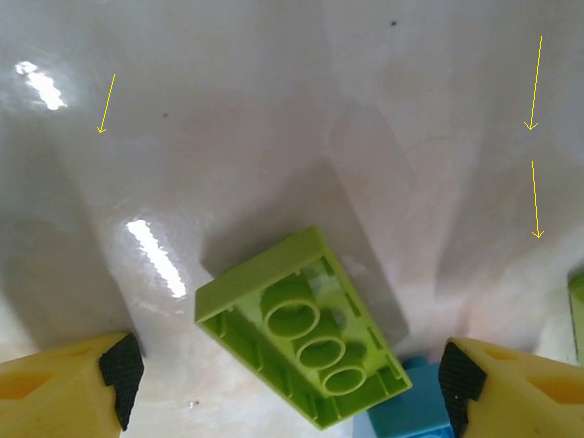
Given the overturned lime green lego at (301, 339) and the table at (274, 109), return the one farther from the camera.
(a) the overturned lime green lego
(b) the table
(a)
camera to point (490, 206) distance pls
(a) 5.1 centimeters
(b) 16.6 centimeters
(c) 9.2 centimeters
(c)
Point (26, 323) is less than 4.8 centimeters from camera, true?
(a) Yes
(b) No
(b)
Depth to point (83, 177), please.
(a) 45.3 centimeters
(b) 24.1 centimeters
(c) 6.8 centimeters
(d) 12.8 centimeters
(c)
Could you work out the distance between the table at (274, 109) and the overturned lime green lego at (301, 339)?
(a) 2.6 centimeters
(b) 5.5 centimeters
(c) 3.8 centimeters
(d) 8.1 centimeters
(b)
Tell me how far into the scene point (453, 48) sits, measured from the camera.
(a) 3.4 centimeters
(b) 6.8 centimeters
(b)
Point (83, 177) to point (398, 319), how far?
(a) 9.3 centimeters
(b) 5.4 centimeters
(a)
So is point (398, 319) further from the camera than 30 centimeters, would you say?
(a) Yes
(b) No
(b)
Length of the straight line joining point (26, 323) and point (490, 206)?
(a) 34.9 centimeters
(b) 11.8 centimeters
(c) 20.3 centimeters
(b)
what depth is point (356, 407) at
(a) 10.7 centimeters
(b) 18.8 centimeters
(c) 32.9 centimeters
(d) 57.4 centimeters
(a)
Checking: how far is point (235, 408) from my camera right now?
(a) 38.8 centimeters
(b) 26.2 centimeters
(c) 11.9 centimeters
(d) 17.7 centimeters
(c)
